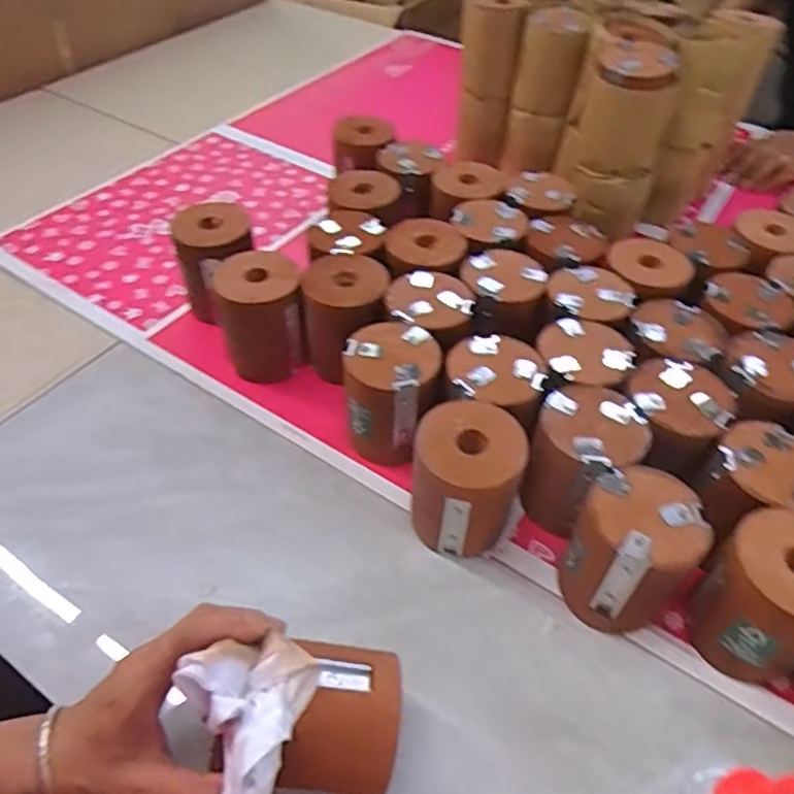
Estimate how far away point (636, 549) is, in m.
0.42
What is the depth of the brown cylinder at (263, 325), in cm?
61.3
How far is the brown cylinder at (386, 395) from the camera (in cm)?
55.0
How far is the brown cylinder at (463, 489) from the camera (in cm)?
48.9
